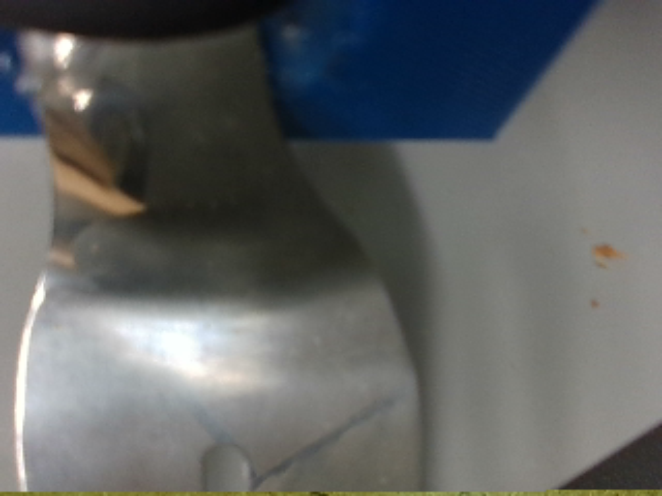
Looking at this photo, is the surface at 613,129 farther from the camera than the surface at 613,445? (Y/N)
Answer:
N
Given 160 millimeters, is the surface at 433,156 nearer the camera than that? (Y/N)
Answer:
Y
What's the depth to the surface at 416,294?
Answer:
101 millimeters
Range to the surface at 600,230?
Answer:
104 millimeters
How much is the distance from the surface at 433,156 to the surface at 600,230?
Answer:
32 millimeters
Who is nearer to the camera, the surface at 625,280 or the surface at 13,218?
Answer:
The surface at 13,218
